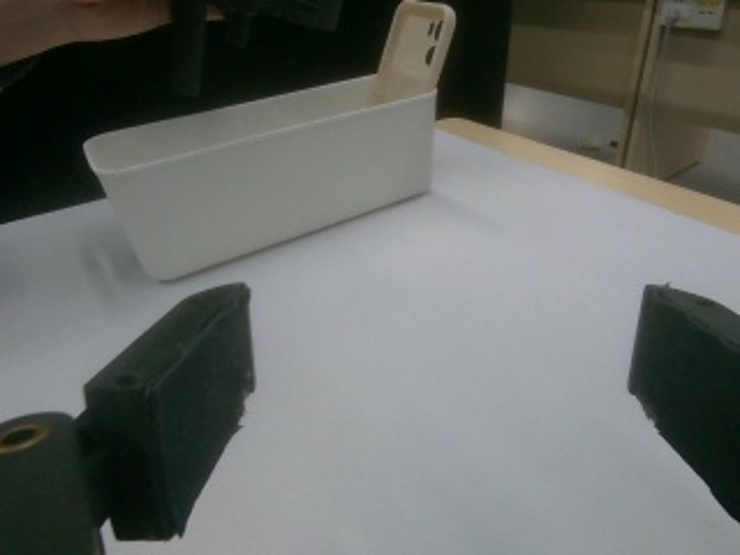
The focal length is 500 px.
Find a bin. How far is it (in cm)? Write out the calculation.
Position in the image: (267, 174)
Opposite edges: (123, 224), (434, 88)
Size in pixels = √((434 − 123)² + (224 − 88)²) = 339 px
Physical size ≈ 27.2 cm
Depth = focal length × physical size ÷ size in pixels = 500 × 27.2 ÷ 339 = 40.1 cm
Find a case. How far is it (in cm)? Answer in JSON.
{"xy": [417, 47], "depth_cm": 45.0}
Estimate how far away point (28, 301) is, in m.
0.372
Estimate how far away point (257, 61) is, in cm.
97.4
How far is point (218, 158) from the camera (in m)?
0.351
